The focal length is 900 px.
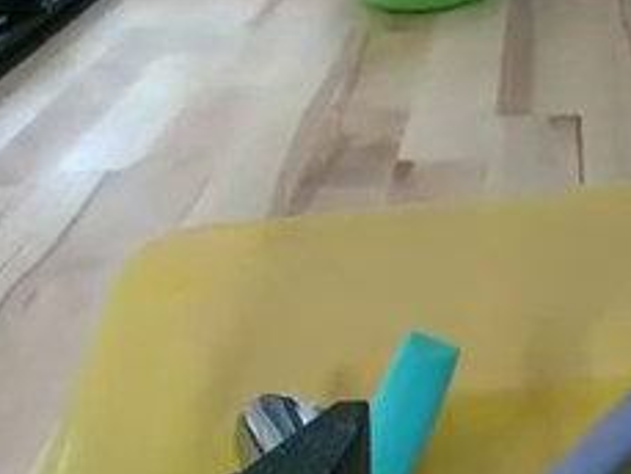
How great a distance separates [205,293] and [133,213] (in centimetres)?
18.0

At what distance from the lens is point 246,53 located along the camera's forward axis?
0.586 m

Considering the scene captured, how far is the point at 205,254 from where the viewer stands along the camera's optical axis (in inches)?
10.09

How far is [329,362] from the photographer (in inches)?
10.75

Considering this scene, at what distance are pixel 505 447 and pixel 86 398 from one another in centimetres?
12.0

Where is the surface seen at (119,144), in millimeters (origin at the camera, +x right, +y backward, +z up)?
(-102, -497, 49)

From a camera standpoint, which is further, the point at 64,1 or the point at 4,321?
the point at 64,1

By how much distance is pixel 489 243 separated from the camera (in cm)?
25.4

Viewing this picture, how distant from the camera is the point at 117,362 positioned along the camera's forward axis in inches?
9.22

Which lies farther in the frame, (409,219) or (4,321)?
(4,321)

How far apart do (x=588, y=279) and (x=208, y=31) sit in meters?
0.435

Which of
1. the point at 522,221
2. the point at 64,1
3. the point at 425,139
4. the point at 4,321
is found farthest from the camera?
the point at 64,1

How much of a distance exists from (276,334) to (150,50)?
0.392 meters

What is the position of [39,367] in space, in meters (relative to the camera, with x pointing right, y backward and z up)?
(-0.099, -0.340, -0.048)

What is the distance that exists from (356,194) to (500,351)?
0.520ft

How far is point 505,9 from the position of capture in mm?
587

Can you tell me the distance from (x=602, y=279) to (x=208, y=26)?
44.9 cm

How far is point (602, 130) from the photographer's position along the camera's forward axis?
1.396 feet

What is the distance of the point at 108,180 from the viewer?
460 mm

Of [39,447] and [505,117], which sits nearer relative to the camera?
[39,447]

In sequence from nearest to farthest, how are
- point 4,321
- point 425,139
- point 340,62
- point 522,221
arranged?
1. point 522,221
2. point 4,321
3. point 425,139
4. point 340,62

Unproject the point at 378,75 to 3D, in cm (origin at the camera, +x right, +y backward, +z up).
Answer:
(3.8, -52.4, 9.3)

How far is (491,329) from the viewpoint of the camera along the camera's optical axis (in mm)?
261
